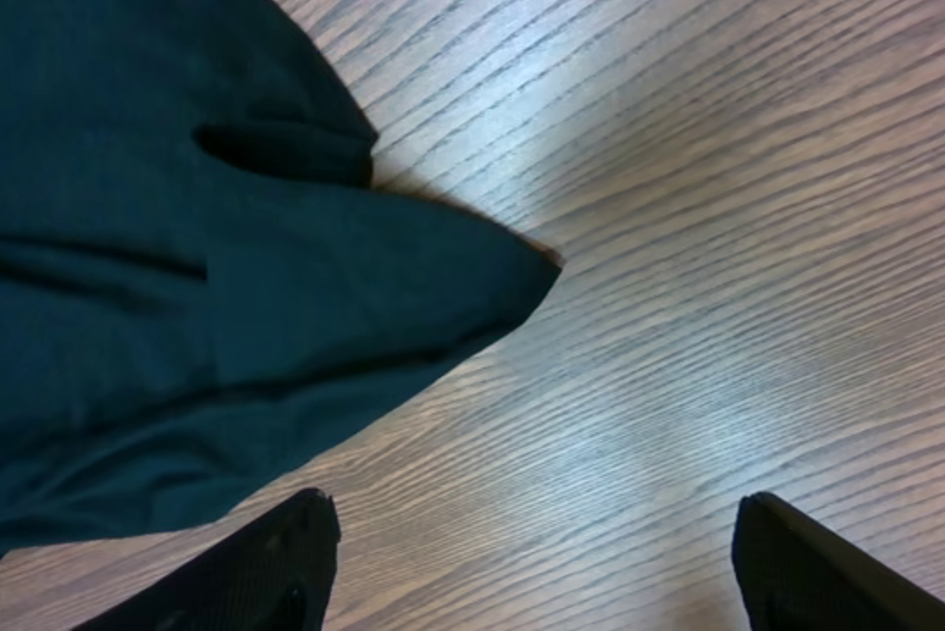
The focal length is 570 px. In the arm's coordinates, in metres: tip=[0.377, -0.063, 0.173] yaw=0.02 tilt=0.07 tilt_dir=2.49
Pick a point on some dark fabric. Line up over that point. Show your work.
Dark fabric: pixel (229, 299)
Spot straight below the gripper: (558, 241)
Offset right in the picture ≈ -0.165 m
Offset up in the picture ≈ -0.035 m
Picture right, in the arm's axes = (cos(yaw), sin(yaw)) = (cos(0.02), sin(0.02)) = (1.000, 0.020)
Picture up, in the arm's axes = (-sin(yaw), cos(yaw)) = (-0.020, 1.000)
Move = offset right · picture right + offset up · picture up = -0.165 · (1.000, 0.020) + (-0.035) · (-0.020, 1.000) = (-0.164, -0.038) m
Goal = tip + move = (0.377, -0.063) + (-0.164, -0.038) = (0.213, -0.101) m
Length of the move = √((-0.164)² + (-0.038)²) = 0.168 m
Already lined up (within 0.02 m)? 0.168 ≥ 0.02, so no
